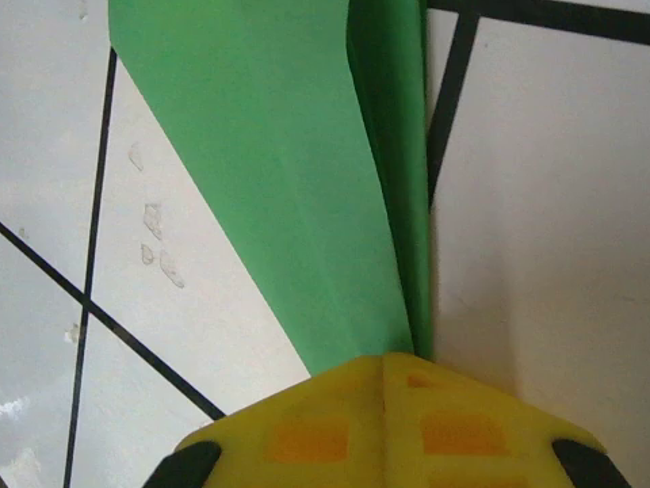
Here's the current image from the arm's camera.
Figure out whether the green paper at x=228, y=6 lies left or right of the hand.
left
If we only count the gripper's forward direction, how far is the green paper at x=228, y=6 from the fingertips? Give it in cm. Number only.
4.4
